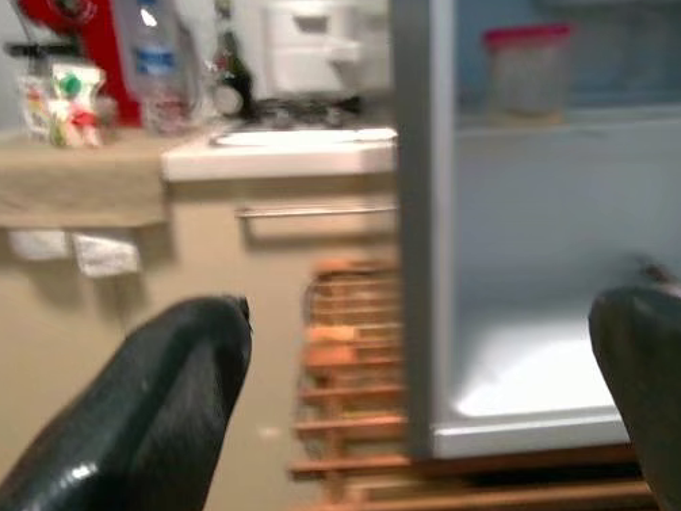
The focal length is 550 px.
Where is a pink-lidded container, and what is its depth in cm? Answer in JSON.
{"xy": [530, 73], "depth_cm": 40.1}
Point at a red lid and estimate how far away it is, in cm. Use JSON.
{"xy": [500, 37], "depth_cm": 38.9}
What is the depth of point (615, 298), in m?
0.09
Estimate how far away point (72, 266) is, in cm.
75.7
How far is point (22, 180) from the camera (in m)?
0.70
